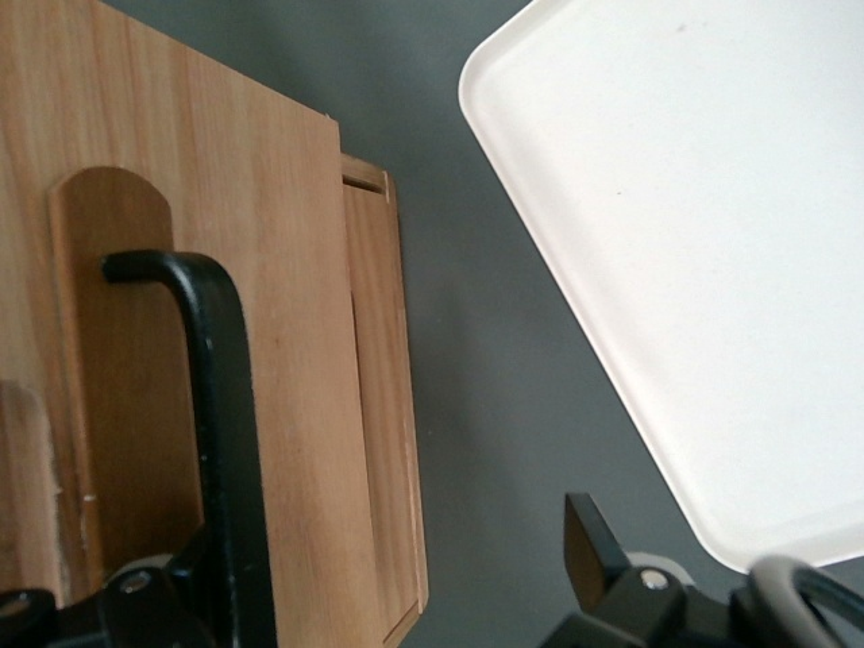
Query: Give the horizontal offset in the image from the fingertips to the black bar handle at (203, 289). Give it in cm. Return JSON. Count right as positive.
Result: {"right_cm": -4.6}
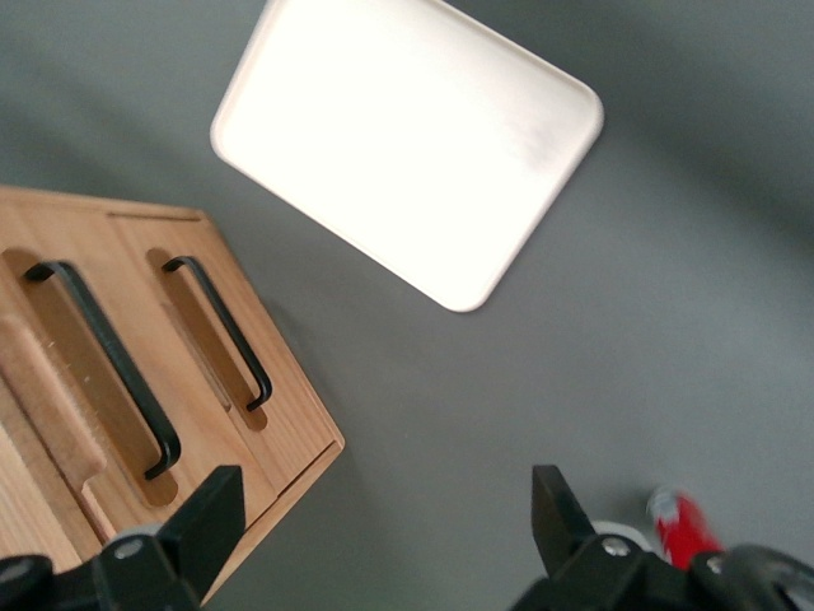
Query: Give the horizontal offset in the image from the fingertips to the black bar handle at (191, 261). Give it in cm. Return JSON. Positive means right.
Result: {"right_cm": -21.1}
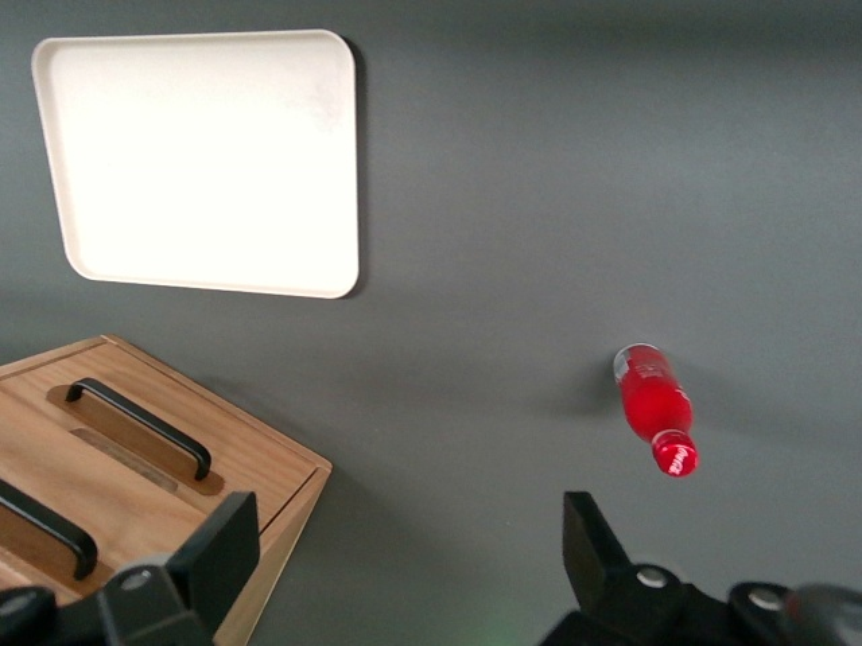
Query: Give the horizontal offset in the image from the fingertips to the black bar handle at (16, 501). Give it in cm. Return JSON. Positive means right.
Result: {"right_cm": -30.6}
